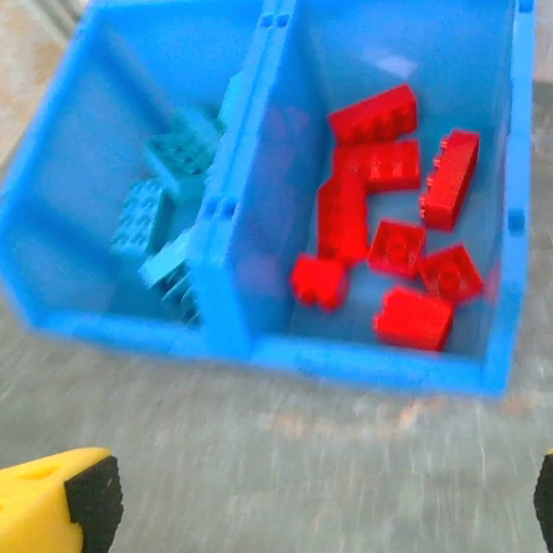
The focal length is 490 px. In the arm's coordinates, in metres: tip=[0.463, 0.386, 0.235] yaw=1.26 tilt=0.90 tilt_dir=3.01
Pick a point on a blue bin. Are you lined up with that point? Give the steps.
Blue bin: pixel (346, 363)
Spot straight below the gripper: (410, 494)
Offset right in the picture ≈ -0.025 m
Offset up in the picture ≈ 0.065 m
Picture right, in the arm's axes = (cos(yaw), sin(yaw)) = (cos(1.26), sin(1.26)) = (0.306, 0.952)
Picture up, in the arm's axes = (-sin(yaw), cos(yaw)) = (-0.952, 0.306)
Move = offset right × picture right + offset up × picture up = -0.025 × (0.306, 0.952) + 0.065 × (-0.952, 0.306) = (-0.070, -0.004) m
Goal = tip + move = (0.463, 0.386) + (-0.070, -0.004) = (0.393, 0.382) m
Length of the move = √((-0.070)² + (-0.004)²) = 0.070 m
Lined up (within 0.02 m)? 0.070 ≥ 0.02, so no
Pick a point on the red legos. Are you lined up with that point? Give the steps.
Red legos: pixel (396, 247)
Spot straight below the gripper: (410, 494)
Offset right in the picture ≈ 0.004 m
Offset up in the picture ≈ 0.150 m
Picture right, in the arm's axes = (cos(yaw), sin(yaw)) = (cos(1.26), sin(1.26)) = (0.306, 0.952)
Picture up, in the arm's axes = (-sin(yaw), cos(yaw)) = (-0.952, 0.306)
Move = offset right × picture right + offset up × picture up = 0.004 × (0.306, 0.952) + 0.150 × (-0.952, 0.306) = (-0.142, 0.050) m
Goal = tip + move = (0.463, 0.386) + (-0.142, 0.050) = (0.321, 0.436) m
Length of the move = √((-0.142)² + 0.050²) = 0.151 m
Lined up (within 0.02 m)? 0.151 ≥ 0.02, so no
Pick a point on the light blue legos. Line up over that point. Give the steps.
Light blue legos: pixel (160, 212)
Spot straight below the gripper: (410, 494)
Offset right in the picture ≈ -0.177 m
Offset up in the picture ≈ 0.206 m
Picture right, in the arm's axes = (cos(yaw), sin(yaw)) = (cos(1.26), sin(1.26)) = (0.306, 0.952)
Picture up, in the arm's axes = (-sin(yaw), cos(yaw)) = (-0.952, 0.306)
Move = offset right × picture right + offset up × picture up = -0.177 × (0.306, 0.952) + 0.206 × (-0.952, 0.306) = (-0.250, -0.105) m
Goal = tip + move = (0.463, 0.386) + (-0.250, -0.105) = (0.213, 0.281) m
Length of the move = √((-0.250)² + (-0.105)²) = 0.271 m
Lined up before moving (within 0.02 m)? 0.271 ≥ 0.02, so no
